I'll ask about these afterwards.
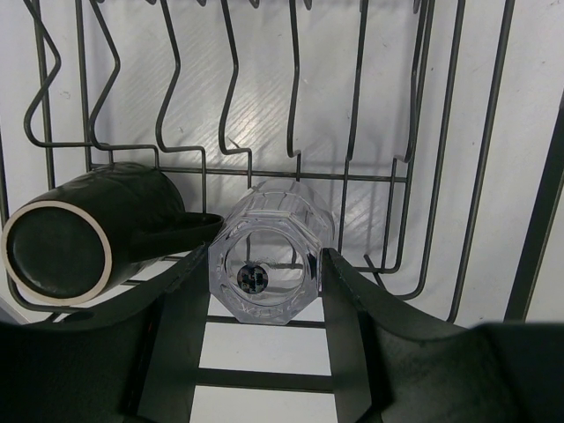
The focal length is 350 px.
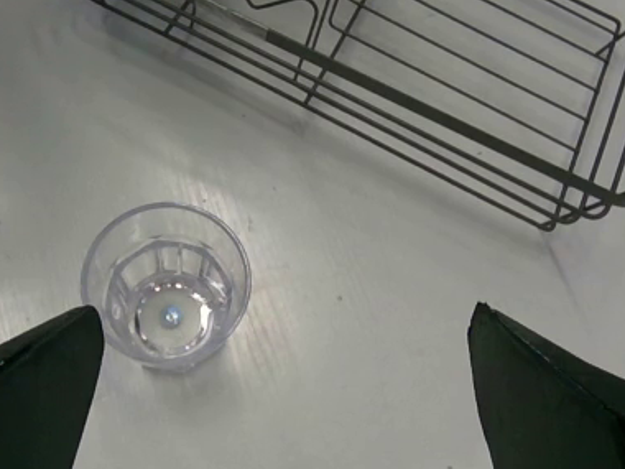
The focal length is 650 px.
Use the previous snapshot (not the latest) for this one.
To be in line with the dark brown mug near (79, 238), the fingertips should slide 8.2cm left.
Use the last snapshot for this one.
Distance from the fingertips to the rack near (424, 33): 41.6cm.
